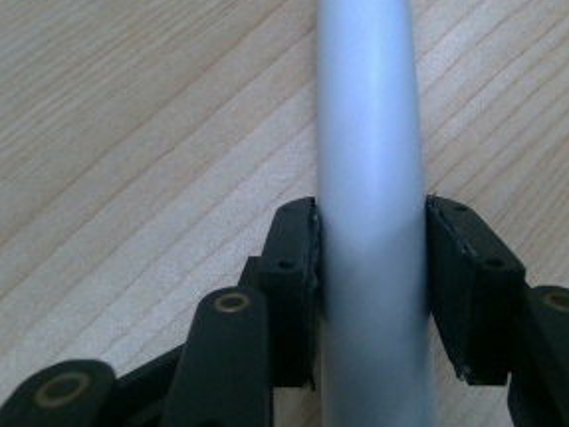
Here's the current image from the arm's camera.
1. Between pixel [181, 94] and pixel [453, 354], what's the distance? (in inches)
~3.7 inches.
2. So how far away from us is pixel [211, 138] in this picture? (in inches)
~4.7 inches.
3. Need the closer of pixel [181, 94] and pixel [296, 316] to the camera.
Pixel [296, 316].
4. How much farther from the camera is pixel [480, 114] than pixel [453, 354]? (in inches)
~1.4 inches.
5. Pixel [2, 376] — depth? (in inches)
~4.5 inches.
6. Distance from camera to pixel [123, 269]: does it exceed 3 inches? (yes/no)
Yes.
